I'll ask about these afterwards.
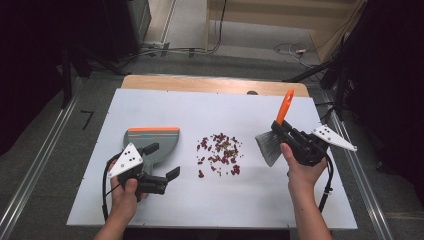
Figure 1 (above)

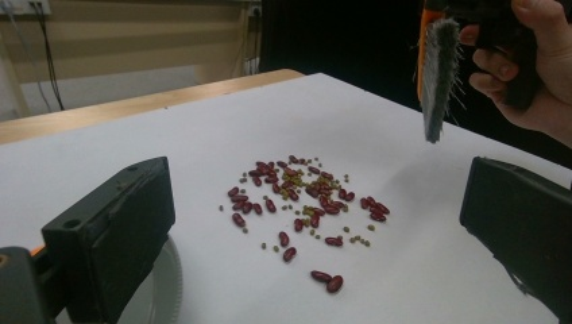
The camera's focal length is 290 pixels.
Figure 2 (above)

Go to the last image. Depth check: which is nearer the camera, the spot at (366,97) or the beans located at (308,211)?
the beans located at (308,211)
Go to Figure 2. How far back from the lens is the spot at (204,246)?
roughly 0.247 m
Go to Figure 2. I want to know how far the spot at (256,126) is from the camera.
roughly 0.437 m
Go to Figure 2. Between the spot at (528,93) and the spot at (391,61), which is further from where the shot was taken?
the spot at (391,61)
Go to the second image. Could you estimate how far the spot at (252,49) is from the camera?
roughly 1.830 m
